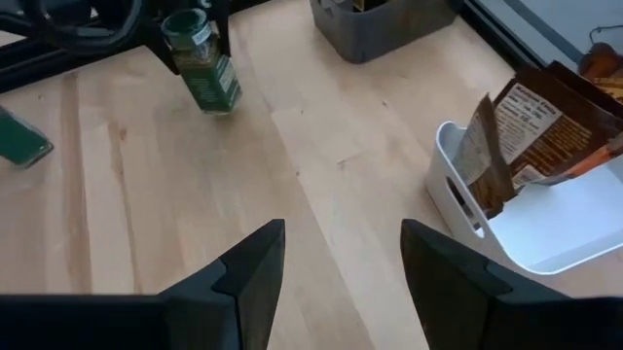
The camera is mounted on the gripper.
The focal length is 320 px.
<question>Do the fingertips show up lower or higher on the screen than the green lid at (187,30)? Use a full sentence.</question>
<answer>The fingertips are lower in the image.</answer>
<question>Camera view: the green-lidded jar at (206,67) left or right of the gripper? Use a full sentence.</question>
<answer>Relative to the gripper, the green-lidded jar at (206,67) is on the left.</answer>
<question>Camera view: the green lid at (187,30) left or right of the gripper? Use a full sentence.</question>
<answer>Relative to the gripper, the green lid at (187,30) is on the left.</answer>
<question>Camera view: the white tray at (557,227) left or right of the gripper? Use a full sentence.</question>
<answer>Relative to the gripper, the white tray at (557,227) is on the right.</answer>
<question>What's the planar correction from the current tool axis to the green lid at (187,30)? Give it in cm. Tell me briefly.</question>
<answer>It's 12.8 centimeters left and 7.9 centimeters up.</answer>
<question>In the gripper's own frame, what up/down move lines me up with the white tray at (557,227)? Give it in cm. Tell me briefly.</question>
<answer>Move 9.7 centimeters down.</answer>
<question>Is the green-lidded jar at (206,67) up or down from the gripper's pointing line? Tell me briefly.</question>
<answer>You'd move up.</answer>
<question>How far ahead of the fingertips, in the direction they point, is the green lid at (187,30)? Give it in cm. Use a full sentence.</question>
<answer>The approach-axis offset between the TCP and the green lid at (187,30) is 22.4 centimeters.</answer>
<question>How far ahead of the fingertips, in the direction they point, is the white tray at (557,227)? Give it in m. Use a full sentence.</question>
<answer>The approach-axis offset between the TCP and the white tray at (557,227) is 0.168 meters.</answer>
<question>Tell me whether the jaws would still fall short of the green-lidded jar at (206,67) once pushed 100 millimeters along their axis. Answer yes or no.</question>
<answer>yes</answer>
